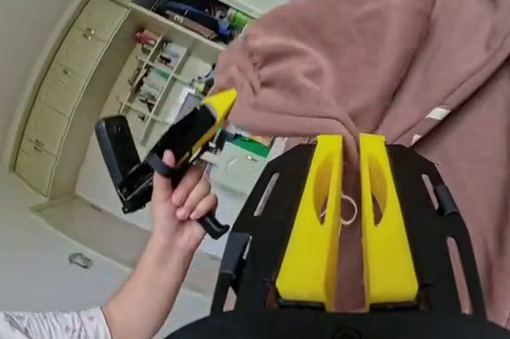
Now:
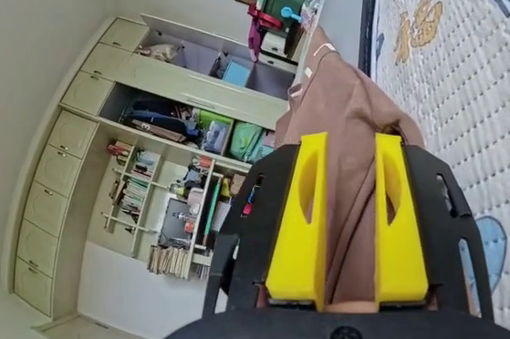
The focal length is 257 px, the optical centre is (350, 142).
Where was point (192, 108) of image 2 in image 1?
[228, 8]
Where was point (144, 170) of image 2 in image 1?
[168, 62]
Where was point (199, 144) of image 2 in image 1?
[228, 44]
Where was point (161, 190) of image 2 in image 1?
[180, 83]
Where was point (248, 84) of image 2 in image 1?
out of view
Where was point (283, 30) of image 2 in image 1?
out of view
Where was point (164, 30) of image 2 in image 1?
out of view
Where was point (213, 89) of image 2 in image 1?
out of view
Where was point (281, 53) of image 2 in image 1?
out of view
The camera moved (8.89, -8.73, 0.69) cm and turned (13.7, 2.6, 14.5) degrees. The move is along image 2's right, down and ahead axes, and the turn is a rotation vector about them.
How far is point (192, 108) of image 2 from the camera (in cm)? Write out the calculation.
In image 1: (228, 8)
Lens distortion: too large to triangulate
Depth: about 252.1 cm
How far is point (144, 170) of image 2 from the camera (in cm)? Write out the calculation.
In image 1: (168, 62)
Lens distortion: too large to triangulate
Depth: about 237.4 cm
